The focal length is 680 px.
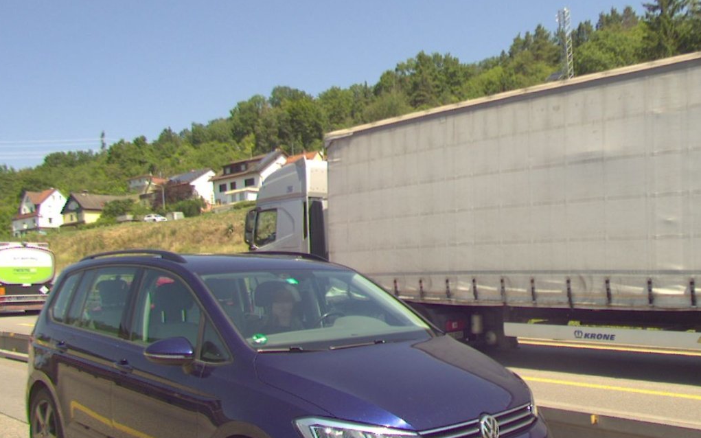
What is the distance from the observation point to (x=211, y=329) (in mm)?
5866

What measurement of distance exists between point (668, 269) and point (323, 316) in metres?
4.95

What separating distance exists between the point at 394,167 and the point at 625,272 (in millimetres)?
4589

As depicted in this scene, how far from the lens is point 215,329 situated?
5.90 m

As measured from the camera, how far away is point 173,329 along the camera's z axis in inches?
176

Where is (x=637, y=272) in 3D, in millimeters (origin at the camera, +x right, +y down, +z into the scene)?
(3683, 650, 8372)

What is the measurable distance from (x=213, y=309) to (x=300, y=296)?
2.94ft

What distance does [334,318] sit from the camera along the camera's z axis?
5.28 meters

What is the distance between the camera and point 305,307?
17.7ft

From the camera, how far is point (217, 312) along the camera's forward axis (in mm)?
5996

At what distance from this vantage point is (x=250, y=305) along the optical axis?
6.23 meters

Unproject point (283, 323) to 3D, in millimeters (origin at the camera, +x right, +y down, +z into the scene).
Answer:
(-468, 734, 5033)

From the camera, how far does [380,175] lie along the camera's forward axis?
39.7ft

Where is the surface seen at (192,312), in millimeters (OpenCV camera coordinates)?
(-1354, 799, 6187)

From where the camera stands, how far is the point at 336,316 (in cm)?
546
